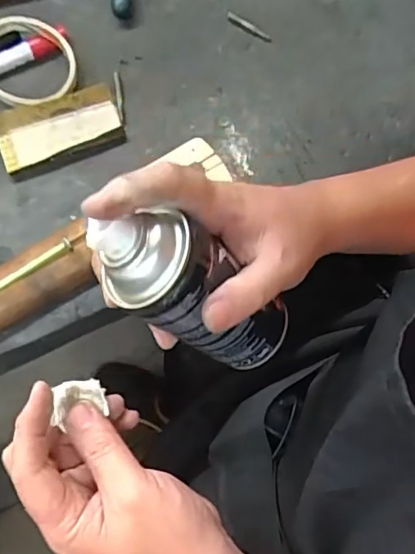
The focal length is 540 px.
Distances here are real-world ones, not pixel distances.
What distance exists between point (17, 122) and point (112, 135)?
88 millimetres

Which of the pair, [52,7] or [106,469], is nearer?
[106,469]

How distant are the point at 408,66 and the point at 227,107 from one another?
0.18 meters

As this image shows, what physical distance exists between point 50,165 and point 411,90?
13.88 inches

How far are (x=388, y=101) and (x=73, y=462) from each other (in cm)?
45.0

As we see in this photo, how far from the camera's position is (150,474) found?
12.07 inches

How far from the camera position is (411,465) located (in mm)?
272

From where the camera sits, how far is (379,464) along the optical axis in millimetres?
293

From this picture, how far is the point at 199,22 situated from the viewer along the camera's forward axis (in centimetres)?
62.4

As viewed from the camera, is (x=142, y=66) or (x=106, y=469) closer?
(x=106, y=469)

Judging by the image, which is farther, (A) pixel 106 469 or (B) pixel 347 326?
(B) pixel 347 326

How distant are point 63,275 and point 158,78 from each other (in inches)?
8.91

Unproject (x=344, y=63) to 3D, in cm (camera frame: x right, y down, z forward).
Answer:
(13.6, -19.6, 58.5)

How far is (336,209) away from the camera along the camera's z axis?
39.6 cm

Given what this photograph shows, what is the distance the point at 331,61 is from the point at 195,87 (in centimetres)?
13.5

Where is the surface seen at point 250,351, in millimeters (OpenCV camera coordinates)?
(30, 55, 370)

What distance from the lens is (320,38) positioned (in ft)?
1.96

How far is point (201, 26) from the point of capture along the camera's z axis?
622mm

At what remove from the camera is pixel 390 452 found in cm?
28.6

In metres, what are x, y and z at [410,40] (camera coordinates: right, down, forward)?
(0.204, -0.222, 0.598)

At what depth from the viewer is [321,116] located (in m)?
0.56
